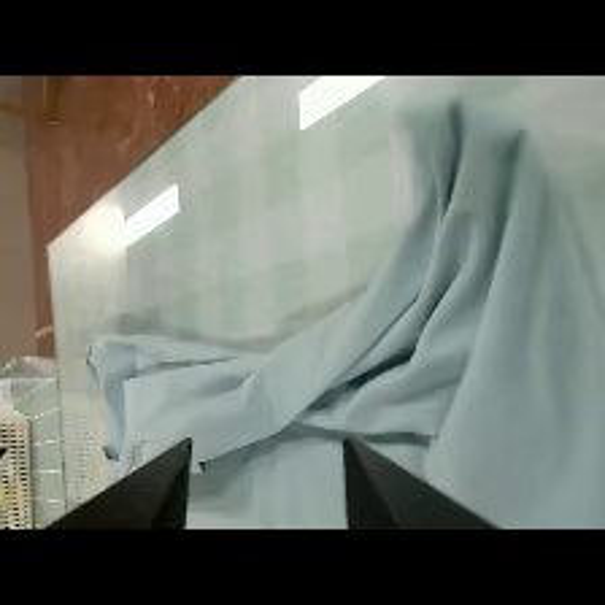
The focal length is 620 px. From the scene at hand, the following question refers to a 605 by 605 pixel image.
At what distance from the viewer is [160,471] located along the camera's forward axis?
16.6cm

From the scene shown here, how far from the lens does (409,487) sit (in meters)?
0.157

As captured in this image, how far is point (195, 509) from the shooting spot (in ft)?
1.890

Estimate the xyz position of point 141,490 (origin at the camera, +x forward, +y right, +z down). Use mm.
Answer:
(151, -30, 38)

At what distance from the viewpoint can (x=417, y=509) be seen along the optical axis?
0.469ft

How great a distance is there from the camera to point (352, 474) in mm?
182

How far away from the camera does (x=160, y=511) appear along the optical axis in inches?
5.94

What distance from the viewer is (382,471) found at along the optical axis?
16.8 cm

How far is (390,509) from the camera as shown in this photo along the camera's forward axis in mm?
149

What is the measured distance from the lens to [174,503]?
0.170 meters
